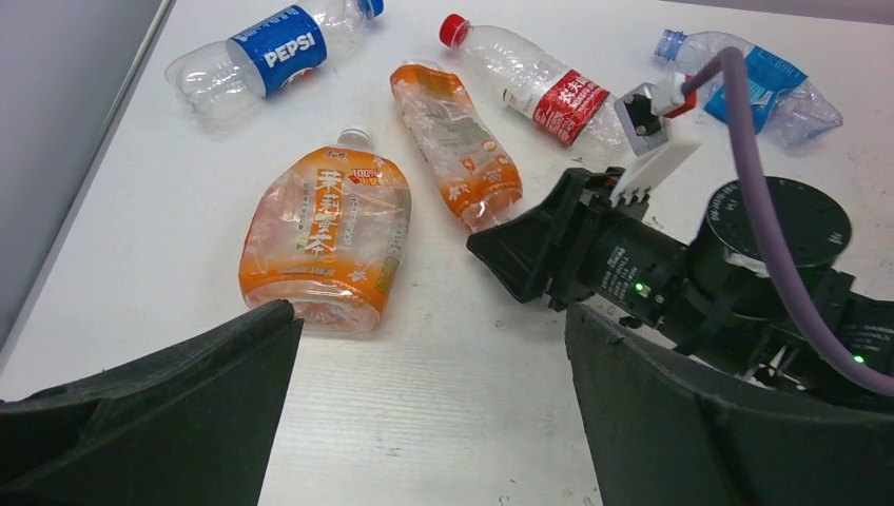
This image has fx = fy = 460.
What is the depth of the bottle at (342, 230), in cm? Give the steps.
Real span ≈ 12.2 cm
Edge pixels: (260, 200), (403, 253)
Apparent span = √((403 - 260)² + (253 - 200)²) = 153 px
Depth = focal length · real span / apparent span = 460 · 12.2 / 153 = 36.7 cm
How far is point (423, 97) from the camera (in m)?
0.421
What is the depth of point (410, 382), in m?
0.348
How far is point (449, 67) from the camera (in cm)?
50.0
